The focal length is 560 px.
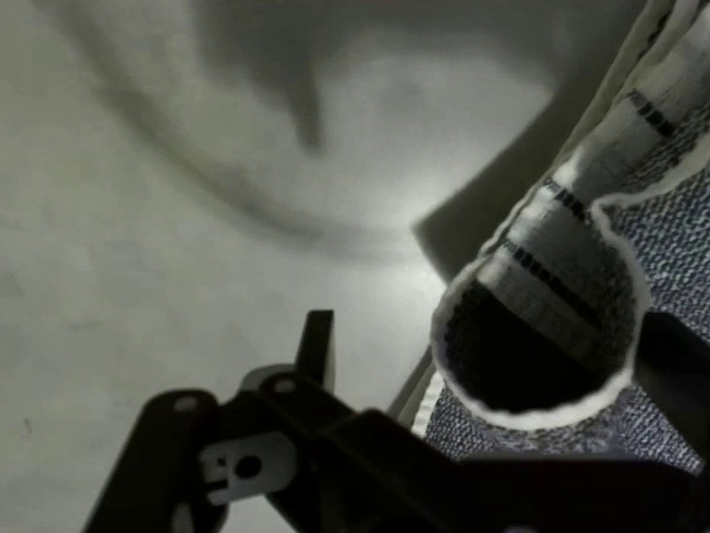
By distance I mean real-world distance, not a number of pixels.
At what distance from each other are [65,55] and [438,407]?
0.682 ft

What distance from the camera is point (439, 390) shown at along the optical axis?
0.25 meters

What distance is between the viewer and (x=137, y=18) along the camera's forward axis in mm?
203

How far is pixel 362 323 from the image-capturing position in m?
0.26

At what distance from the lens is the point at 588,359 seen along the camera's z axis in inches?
8.17

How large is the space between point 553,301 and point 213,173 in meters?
0.14

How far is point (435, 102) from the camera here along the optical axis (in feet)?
0.68

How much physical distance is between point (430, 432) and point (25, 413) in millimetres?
206

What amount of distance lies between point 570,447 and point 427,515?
18.7 centimetres

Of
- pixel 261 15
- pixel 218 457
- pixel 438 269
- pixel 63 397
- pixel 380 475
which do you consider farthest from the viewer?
pixel 63 397

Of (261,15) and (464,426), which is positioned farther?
(464,426)

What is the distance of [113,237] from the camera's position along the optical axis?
244 mm

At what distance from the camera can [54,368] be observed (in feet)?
0.92

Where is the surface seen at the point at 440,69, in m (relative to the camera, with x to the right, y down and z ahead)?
(0.031, -0.072, 0.203)

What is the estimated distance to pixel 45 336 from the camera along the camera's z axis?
0.27 meters

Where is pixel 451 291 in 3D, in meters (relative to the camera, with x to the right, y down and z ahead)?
(0.036, 0.009, 0.204)

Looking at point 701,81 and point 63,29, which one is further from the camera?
point 63,29

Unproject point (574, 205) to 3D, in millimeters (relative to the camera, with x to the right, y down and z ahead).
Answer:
(77, -21, 191)

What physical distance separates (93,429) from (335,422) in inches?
9.64

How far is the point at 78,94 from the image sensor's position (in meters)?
0.22

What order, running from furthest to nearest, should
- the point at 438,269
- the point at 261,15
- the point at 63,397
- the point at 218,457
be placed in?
the point at 63,397 > the point at 438,269 > the point at 261,15 > the point at 218,457

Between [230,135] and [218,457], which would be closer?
[218,457]

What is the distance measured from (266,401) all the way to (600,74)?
168 millimetres
